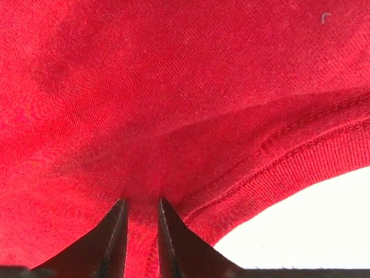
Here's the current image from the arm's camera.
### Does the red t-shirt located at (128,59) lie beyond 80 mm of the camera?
Yes.

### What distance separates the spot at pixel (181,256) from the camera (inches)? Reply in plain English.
The camera is separated from the spot at pixel (181,256) by 3.3 in.

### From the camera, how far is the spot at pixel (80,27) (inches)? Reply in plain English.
The distance between the lens and the spot at pixel (80,27) is 4.1 in.

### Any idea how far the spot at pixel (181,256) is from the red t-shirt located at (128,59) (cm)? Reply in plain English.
The spot at pixel (181,256) and the red t-shirt located at (128,59) are 6.1 cm apart.

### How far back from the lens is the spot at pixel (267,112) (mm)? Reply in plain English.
From the lens, the spot at pixel (267,112) is about 118 mm away.

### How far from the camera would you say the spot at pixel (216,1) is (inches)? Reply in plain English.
The depth of the spot at pixel (216,1) is 3.8 in.

